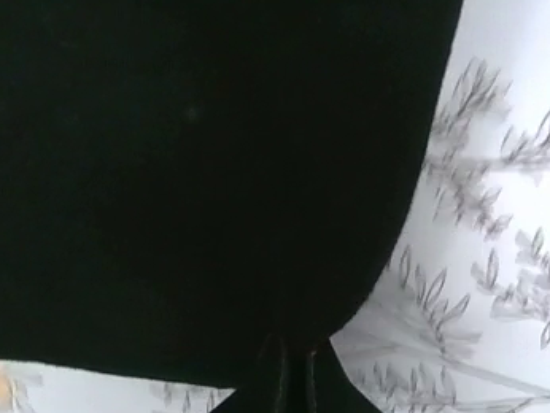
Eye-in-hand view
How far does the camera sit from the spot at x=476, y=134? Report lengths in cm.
Its depth is about 11.9 centimetres.

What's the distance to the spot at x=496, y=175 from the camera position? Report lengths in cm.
It's 12.2 centimetres away.

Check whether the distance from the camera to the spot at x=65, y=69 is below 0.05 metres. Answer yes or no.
no

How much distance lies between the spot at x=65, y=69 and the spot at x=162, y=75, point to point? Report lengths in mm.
Roughly 20 millimetres.

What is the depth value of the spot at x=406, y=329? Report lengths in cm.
Looks like 14.1 centimetres.

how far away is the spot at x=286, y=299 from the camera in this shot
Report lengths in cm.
I'd say 14.5 centimetres.

